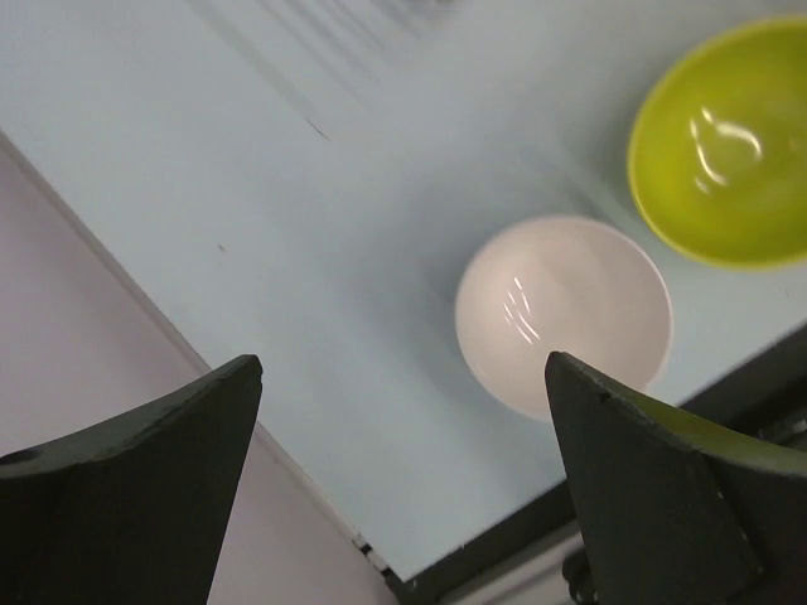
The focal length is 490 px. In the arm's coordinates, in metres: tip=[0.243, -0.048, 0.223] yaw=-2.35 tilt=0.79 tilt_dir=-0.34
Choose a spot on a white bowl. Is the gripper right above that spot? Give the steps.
White bowl: at (559, 282)
Going straight down, the gripper lands at: (528, 278)
Offset right in the picture ~ 0.020 m
Offset up in the picture ~ -0.002 m
Picture right, in the arm's axes = (cos(yaw), sin(yaw)) = (cos(-2.35), sin(-2.35)) = (-0.703, -0.711)
Picture up, in the arm's axes = (-sin(yaw), cos(yaw)) = (0.711, -0.703)
Move = offset right * picture right + offset up * picture up = 0.020 * (-0.703, -0.711) + (-0.002) * (0.711, -0.703) = (-0.015, -0.013) m
Goal = tip + move = (0.243, -0.048) + (-0.015, -0.013) = (0.228, -0.061) m
Distance to move = sqrt((-0.015)**2 + (-0.013)**2) = 0.01985 m
Lined up (within 0.02 m)? 0.01985 < 0.02, so yes
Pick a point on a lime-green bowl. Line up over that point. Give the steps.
Lime-green bowl: at (719, 141)
Going straight down, the gripper lands at: (528, 278)
Offset right in the picture ~ 0.106 m
Offset up in the picture ~ 0.083 m
Picture right, in the arm's axes = (cos(yaw), sin(yaw)) = (cos(-2.35), sin(-2.35)) = (-0.703, -0.711)
Picture up, in the arm's axes = (-sin(yaw), cos(yaw)) = (0.711, -0.703)
Move = offset right * picture right + offset up * picture up = 0.106 * (-0.703, -0.711) + 0.083 * (0.711, -0.703) = (-0.016, -0.134) m
Goal = tip + move = (0.243, -0.048) + (-0.016, -0.134) = (0.227, -0.182) m
Distance to move = sqrt((-0.016)**2 + (-0.134)**2) = 0.135 m
Already lined up (within 0.02 m)? 0.135 >= 0.02, so no
